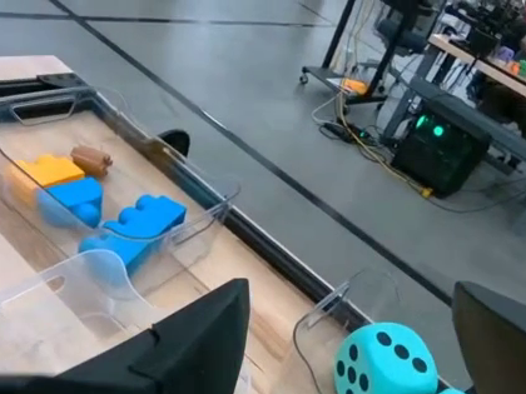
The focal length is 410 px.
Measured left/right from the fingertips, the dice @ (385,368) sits 5.7 cm right.
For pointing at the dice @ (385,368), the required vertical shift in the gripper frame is down.
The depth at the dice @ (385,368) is 39.1 cm.
